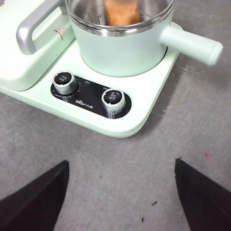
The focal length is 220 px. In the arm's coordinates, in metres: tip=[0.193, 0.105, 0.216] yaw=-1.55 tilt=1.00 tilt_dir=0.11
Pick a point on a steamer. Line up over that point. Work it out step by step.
Steamer: pixel (122, 48)
Spot straight below the gripper: (140, 226)
Offset right in the image ≈ -0.009 m
Offset up in the image ≈ 0.200 m
Image right, in the arm's axes = (cos(yaw), sin(yaw)) = (cos(-1.55), sin(-1.55)) = (0.021, -1.000)
Image up, in the arm's axes = (-sin(yaw), cos(yaw)) = (1.000, 0.021)
Move = offset right * image right + offset up * image up = -0.009 * (0.021, -1.000) + 0.200 * (1.000, 0.021) = (0.200, 0.013) m
Target = tip + move = (0.193, 0.105) + (0.200, 0.013) = (0.393, 0.118) m
Distance to move = sqrt(0.200^2 + 0.013^2) = 0.200 m
Lined up already (within 0.02 m)? 0.200 >= 0.02, so no
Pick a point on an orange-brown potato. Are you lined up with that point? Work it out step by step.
Orange-brown potato: pixel (122, 11)
Spot straight below the gripper: (140, 226)
Offset right in the image ≈ -0.007 m
Offset up in the image ≈ 0.257 m
Image right, in the arm's axes = (cos(yaw), sin(yaw)) = (cos(-1.55), sin(-1.55)) = (0.021, -1.000)
Image up, in the arm's axes = (-sin(yaw), cos(yaw)) = (1.000, 0.021)
Move = offset right * image right + offset up * image up = -0.007 * (0.021, -1.000) + 0.257 * (1.000, 0.021) = (0.257, 0.012) m
Target = tip + move = (0.193, 0.105) + (0.257, 0.012) = (0.450, 0.117) m
Distance to move = sqrt(0.257^2 + 0.012^2) = 0.257 m
Lined up (within 0.02 m)? 0.257 >= 0.02, so no
